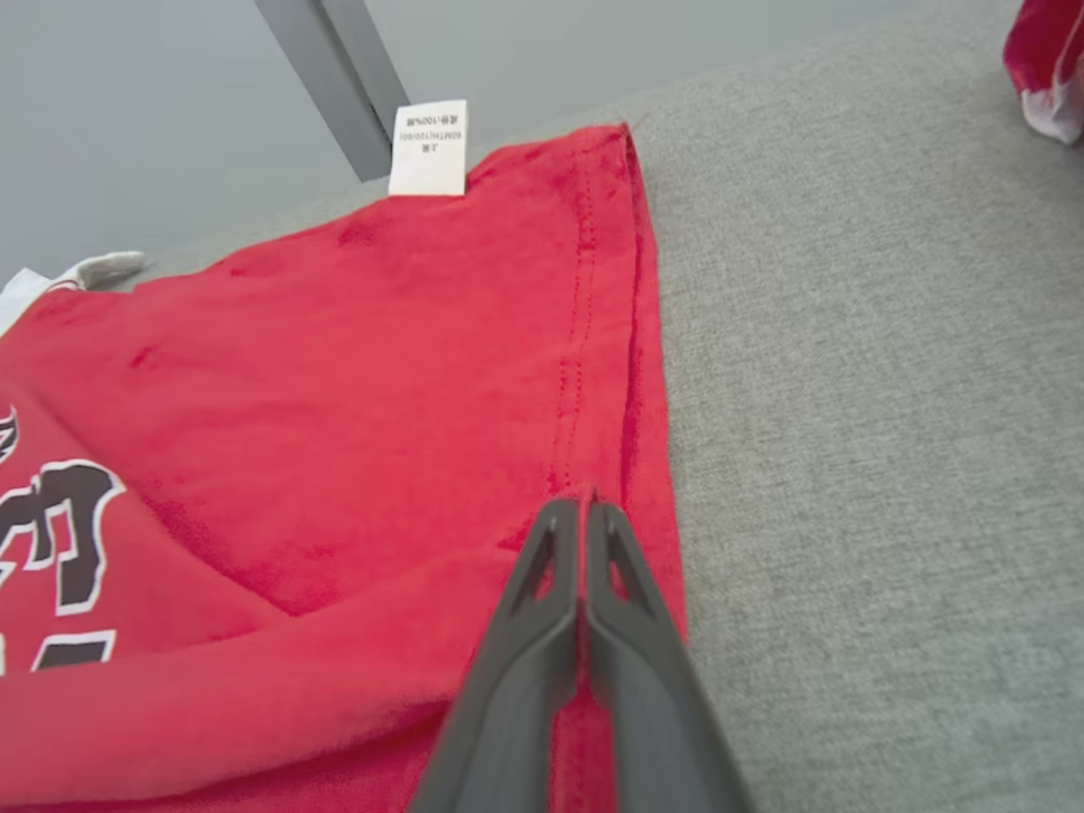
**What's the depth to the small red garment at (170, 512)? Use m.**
Approximately 0.173 m

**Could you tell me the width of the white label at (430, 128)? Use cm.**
Approximately 2.5 cm

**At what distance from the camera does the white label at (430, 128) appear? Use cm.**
Approximately 21.7 cm

